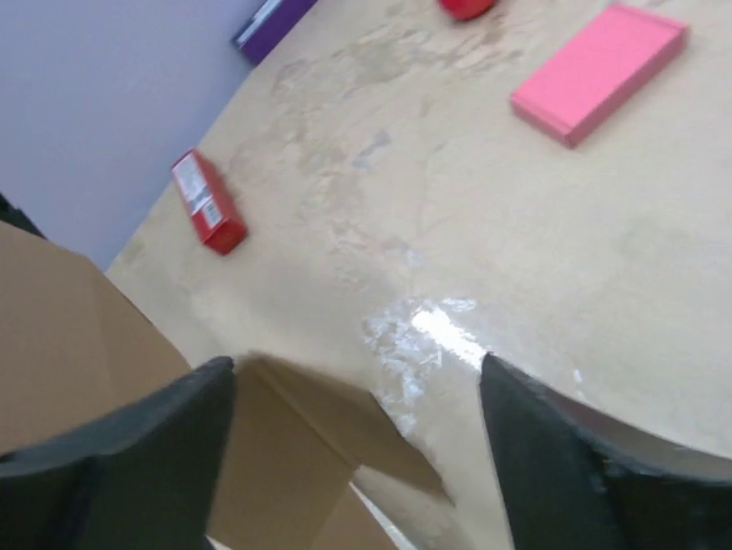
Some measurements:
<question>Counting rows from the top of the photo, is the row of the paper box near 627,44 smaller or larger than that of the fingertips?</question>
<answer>Smaller</answer>
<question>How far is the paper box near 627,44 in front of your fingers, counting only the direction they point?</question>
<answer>36.8 centimetres</answer>
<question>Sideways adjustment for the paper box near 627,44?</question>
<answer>Right: 23.7 centimetres</answer>
